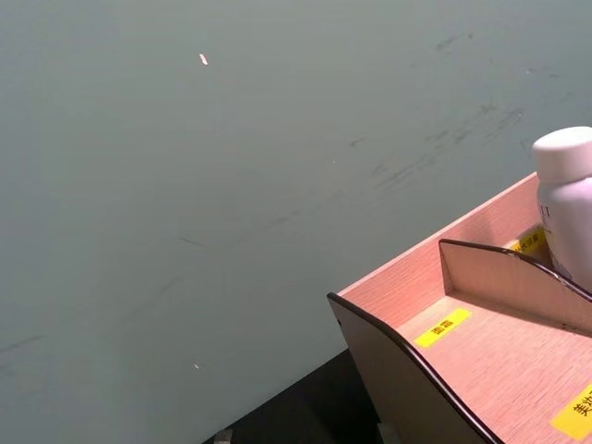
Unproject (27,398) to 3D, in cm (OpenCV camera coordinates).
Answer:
(-25.8, 17.4, 34.6)

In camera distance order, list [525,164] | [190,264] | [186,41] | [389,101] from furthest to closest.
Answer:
[525,164]
[389,101]
[190,264]
[186,41]

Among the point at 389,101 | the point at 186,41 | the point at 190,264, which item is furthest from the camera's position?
the point at 389,101

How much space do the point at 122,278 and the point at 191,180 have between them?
11.7 cm

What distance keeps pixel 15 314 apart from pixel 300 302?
10.88 inches

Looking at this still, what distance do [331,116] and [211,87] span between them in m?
0.13

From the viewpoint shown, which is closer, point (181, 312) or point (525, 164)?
point (181, 312)

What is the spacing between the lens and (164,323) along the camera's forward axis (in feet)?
1.23

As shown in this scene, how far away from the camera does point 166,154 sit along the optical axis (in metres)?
0.35

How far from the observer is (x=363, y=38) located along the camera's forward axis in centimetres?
38.8

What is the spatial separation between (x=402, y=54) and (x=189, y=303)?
0.36 m

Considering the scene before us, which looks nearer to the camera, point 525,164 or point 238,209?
point 238,209

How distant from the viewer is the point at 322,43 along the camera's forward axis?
0.38 m

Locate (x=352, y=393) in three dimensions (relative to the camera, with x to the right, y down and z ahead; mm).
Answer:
(56, 180, 368)

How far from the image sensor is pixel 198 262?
0.38 metres

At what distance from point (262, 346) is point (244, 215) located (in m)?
0.15

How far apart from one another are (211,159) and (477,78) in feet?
1.10

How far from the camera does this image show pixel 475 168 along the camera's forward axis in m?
0.47

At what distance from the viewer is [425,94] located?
1.391ft

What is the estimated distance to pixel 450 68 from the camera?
42.8cm

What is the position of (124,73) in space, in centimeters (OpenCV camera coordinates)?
(-15.5, -12.8, 32.4)

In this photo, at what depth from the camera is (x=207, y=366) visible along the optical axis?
39.8 centimetres

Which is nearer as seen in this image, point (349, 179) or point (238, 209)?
point (238, 209)
